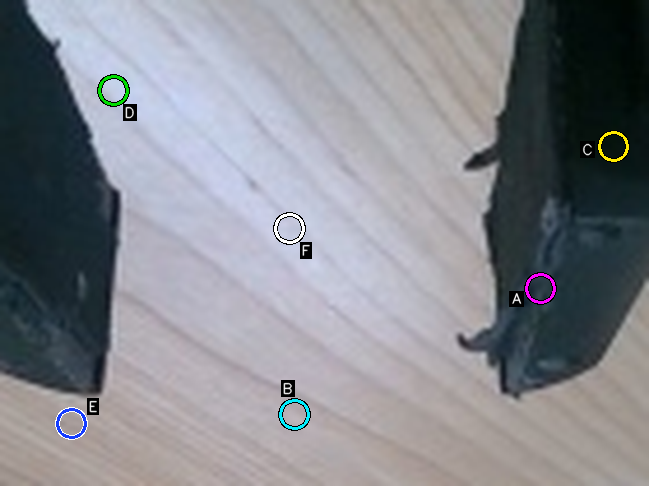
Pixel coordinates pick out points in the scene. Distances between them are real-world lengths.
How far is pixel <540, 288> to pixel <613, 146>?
1.5 cm.
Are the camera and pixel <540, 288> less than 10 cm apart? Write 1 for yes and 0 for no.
1
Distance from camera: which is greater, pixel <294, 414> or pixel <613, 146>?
Pixel <294, 414>.
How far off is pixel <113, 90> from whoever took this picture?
17.5 cm.
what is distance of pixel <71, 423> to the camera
20.6 cm.
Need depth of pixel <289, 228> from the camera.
19.5 cm.
